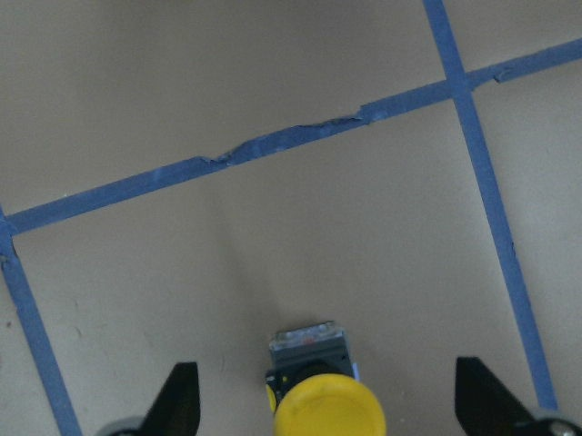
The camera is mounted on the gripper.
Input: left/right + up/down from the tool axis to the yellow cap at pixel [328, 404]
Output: Shift 0.2 centimeters to the right and 1.3 centimeters down.
